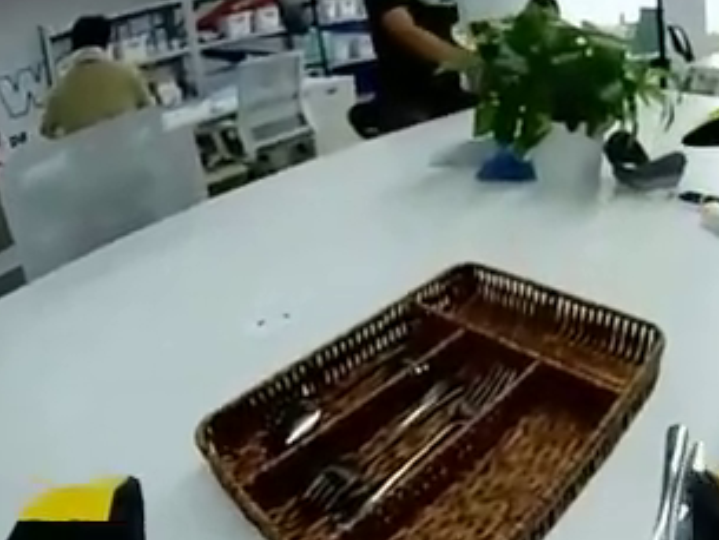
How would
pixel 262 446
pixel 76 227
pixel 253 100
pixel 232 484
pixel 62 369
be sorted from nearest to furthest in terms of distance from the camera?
pixel 232 484, pixel 262 446, pixel 62 369, pixel 76 227, pixel 253 100

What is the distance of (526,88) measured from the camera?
0.745m

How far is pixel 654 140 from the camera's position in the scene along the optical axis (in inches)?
41.43

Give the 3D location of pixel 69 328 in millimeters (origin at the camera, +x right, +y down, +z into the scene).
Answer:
(-465, 92, 694)

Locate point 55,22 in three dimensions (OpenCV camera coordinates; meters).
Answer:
(-3.155, -2.488, 3.916)

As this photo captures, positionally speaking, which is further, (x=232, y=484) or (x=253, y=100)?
(x=253, y=100)

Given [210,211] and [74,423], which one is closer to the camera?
[74,423]

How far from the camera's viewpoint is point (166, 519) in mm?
361

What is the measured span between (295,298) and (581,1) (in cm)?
548.1

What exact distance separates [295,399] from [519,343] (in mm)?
231

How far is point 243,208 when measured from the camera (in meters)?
1.042

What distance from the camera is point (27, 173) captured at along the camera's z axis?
0.941 m

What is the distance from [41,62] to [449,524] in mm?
5481

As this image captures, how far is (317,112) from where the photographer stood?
3020mm

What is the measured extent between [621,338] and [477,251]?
0.970 feet

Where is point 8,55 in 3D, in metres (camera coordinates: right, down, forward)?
(-3.643, -2.159, 3.796)

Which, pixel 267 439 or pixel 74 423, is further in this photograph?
pixel 74 423

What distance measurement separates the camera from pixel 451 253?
697 millimetres

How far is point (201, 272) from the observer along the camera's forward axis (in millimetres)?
783

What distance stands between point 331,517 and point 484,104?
70.5cm

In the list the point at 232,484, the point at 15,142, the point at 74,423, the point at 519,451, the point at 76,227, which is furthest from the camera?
the point at 15,142

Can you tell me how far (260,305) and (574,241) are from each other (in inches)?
17.71

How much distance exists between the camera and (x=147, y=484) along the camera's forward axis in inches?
15.73
